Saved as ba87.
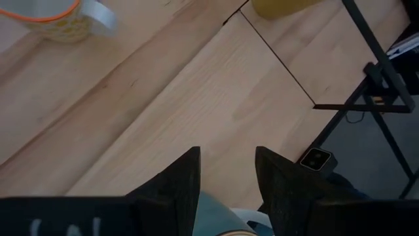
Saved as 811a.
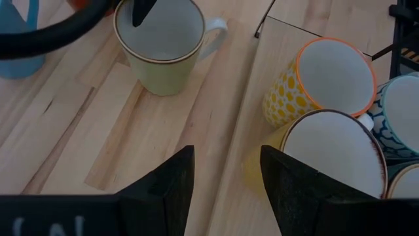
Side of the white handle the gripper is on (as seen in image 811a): left
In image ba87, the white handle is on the left.
